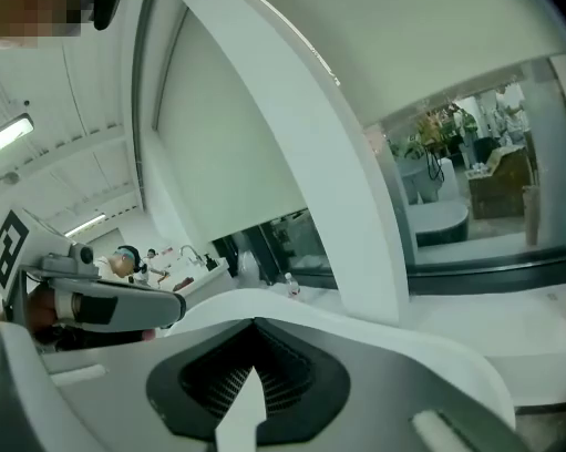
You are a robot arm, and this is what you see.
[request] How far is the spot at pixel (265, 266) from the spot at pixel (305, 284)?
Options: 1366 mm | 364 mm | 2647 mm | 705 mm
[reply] 364 mm
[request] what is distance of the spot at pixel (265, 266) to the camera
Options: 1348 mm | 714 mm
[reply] 1348 mm
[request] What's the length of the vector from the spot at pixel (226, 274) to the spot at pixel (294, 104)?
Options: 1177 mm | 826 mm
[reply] 1177 mm
